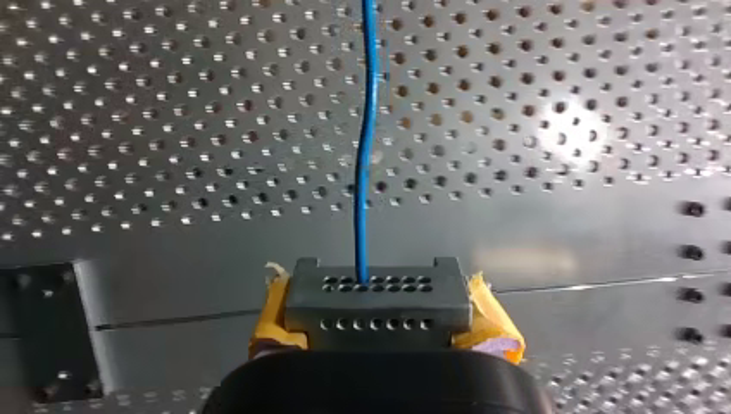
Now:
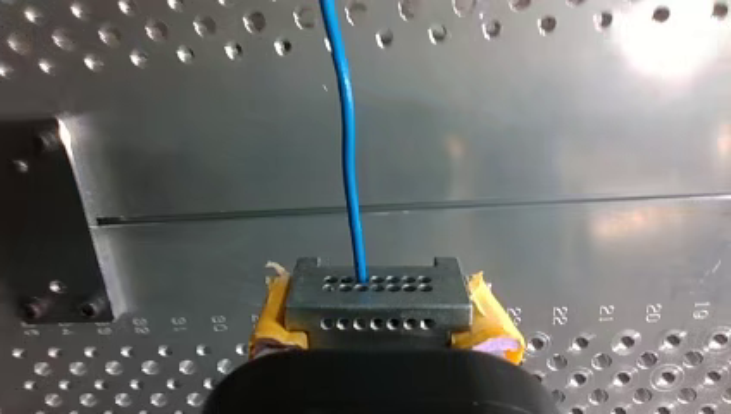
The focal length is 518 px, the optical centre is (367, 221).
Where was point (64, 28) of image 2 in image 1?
[82, 208]
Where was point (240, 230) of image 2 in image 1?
[194, 327]
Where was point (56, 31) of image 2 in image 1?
[75, 210]
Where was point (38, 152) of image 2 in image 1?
[60, 285]
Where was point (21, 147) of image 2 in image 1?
[48, 282]
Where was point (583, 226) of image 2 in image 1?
hidden
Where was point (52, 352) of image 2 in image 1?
out of view
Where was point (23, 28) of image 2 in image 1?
[54, 209]
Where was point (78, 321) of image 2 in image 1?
[77, 399]
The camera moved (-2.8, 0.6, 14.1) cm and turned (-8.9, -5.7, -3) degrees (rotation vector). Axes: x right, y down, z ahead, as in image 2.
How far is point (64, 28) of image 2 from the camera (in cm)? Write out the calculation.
Same point in image 1: (82, 208)
Lens distortion: small
Corrected for the turn = (82, 208) rotated by (8.9, 5.7, 3) degrees = (145, 116)
Parallax in y = 116 − 28 = 88 px
Pixels from centre = 116 − 221 = -105 px
Depth = (focal length × move down − pixels from centre × move ahead) ÷ parallax = (518 × 0.6 − (-105) × 14.1) ÷ 88 = (310.8 − (-1480.5)) ÷ 88 = 1791.3 ÷ 88 = 20.4 cm
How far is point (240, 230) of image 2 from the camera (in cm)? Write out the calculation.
Same point in image 1: (194, 327)
Lens distortion: small
Corrected for the turn = (194, 327) rotated by (8.9, 5.7, 3) degrees = (249, 236)
Parallax in x = 249 − 240 = 9 px, too small to triangulate
Depth by eye ≈ 23.4 cm
